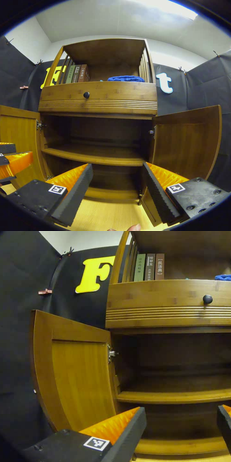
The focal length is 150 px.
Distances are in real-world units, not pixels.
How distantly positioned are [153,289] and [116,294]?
0.109m

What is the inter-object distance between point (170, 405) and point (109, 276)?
0.970 m

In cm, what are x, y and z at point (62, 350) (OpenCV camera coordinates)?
(-8.2, 0.8, 21.5)

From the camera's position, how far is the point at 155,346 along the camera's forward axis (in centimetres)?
75.3

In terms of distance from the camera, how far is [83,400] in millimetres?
261

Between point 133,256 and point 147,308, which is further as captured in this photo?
point 133,256

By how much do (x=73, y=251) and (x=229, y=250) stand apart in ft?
3.971

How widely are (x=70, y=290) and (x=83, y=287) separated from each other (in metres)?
0.102

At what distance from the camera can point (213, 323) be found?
313 millimetres

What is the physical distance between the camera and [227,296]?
297mm

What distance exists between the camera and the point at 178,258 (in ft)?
2.289

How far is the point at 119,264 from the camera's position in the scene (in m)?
0.473

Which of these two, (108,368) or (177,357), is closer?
(108,368)

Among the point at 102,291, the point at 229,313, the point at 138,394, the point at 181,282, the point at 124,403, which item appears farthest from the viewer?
the point at 102,291

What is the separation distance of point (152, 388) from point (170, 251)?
2.708 feet

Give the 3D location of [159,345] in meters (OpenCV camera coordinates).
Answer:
(0.227, -0.006, 0.746)

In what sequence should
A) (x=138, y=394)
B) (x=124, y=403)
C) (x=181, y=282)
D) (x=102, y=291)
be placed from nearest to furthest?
(x=181, y=282) → (x=138, y=394) → (x=124, y=403) → (x=102, y=291)

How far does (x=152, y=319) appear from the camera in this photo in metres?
0.378

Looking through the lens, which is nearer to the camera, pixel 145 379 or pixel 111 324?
pixel 111 324

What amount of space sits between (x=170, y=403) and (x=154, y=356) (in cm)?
39.9

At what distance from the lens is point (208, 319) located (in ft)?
1.049

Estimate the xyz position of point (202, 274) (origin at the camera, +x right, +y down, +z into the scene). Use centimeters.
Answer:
(46.1, -48.6, 65.4)

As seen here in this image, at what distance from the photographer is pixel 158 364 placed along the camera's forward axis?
2.440ft
